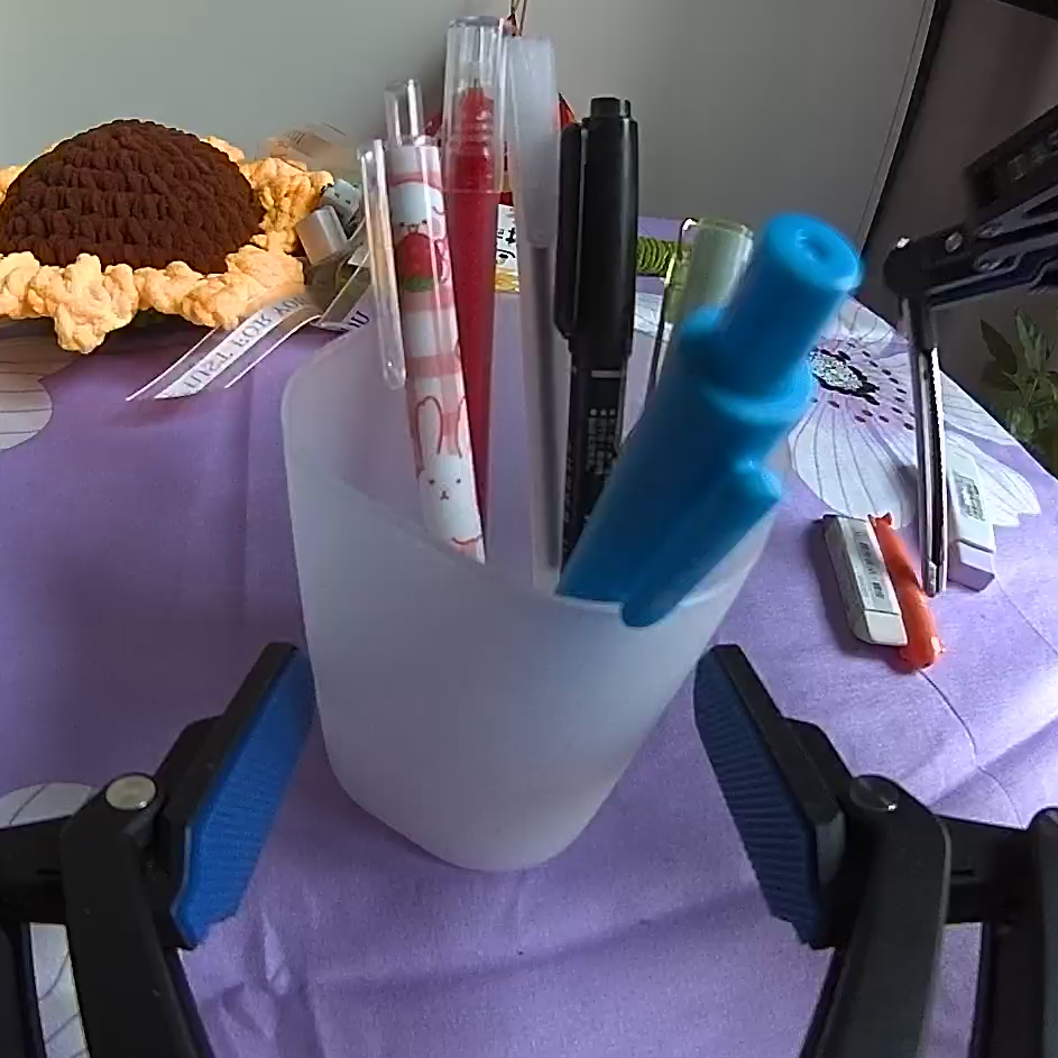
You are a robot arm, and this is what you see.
Which way across the photo must the big blue marker at <715, 410> be dragged so that it reaches the crocheted sunflower at <120, 230>? Choose right or left.
A. left
B. right

A

The crocheted sunflower at <120, 230> remains still. In the picture, must the orange pen at <911, 612> travel down or up to get to it?
A. up
B. down

A

Relative to the orange pen at <911, 612>, is the frosted white pen cup at <502, 645> on the left or the right in the image?
A. left
B. right

A

